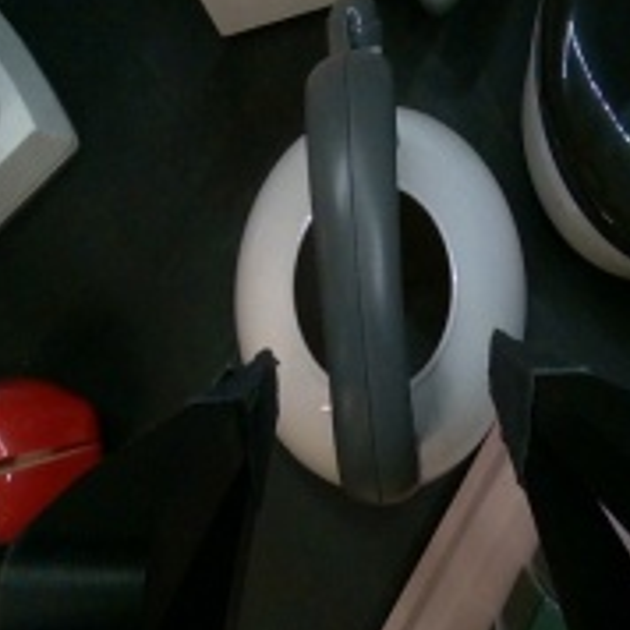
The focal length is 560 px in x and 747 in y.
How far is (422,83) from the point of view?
0.243 metres

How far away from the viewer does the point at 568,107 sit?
0.178 m

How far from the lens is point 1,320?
0.891 ft

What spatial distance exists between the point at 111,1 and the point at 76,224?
0.082m

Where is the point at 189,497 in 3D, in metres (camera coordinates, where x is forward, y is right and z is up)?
(0.088, -0.019, -0.021)

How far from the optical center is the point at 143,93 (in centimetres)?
26.6

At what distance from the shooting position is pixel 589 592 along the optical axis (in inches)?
4.05

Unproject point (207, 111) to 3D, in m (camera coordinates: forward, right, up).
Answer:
(0.259, -0.050, 0.070)

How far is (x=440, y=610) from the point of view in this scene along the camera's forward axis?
23.0 centimetres

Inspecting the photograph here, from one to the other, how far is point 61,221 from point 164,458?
204 mm

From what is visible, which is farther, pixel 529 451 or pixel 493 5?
pixel 493 5

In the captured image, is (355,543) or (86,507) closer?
(86,507)

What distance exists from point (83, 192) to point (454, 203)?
17.7 cm

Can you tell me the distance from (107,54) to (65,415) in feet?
0.420

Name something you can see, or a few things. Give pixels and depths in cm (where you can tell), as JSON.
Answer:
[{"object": "white kettle", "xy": [384, 277]}, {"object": "black tabletop", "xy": [115, 277], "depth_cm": 26.3}, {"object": "wooden board", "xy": [468, 614], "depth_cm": 22.8}]

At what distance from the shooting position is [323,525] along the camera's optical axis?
242 millimetres

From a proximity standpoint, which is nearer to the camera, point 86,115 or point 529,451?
point 529,451

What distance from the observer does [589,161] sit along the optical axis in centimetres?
17.7
